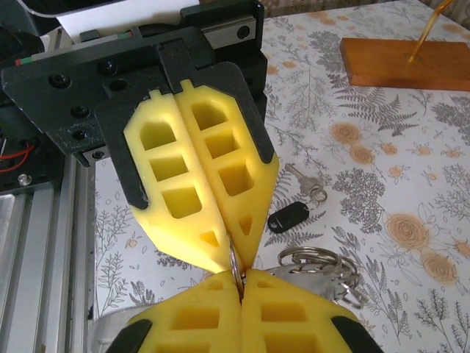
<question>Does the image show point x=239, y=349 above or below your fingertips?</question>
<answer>In the image, point x=239, y=349 is below the fingertips.</answer>
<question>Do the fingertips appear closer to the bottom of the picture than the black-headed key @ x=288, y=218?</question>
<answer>Yes.</answer>
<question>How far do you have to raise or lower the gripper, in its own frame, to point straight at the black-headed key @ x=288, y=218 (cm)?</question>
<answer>Go 9.3 cm down.</answer>
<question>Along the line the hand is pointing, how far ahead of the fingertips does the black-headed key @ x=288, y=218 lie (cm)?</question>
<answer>About 18.2 cm along the axis.</answer>
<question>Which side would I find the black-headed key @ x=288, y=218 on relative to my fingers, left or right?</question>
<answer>The black-headed key @ x=288, y=218? right.</answer>
